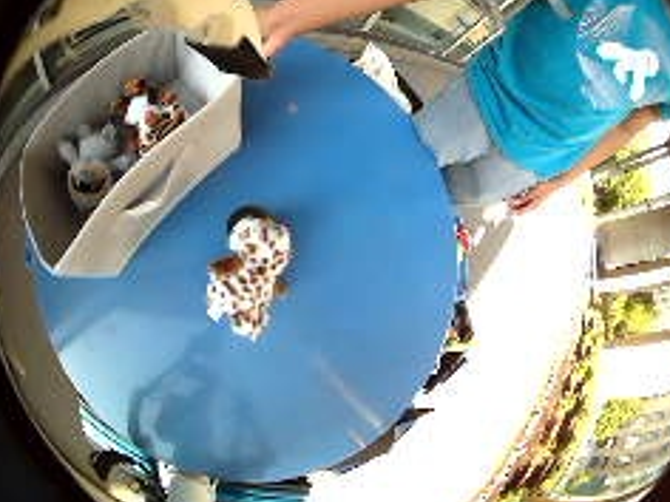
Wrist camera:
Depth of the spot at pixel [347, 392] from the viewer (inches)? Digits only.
15.8
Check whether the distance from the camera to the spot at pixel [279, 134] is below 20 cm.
No.
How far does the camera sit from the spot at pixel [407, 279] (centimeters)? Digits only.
47.1
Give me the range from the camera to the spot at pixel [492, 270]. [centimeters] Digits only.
198.6
